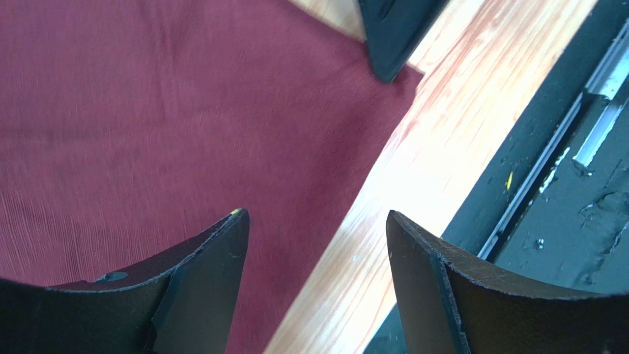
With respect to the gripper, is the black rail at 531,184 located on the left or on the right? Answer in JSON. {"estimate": "right"}
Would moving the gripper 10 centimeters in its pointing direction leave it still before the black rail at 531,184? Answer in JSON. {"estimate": false}
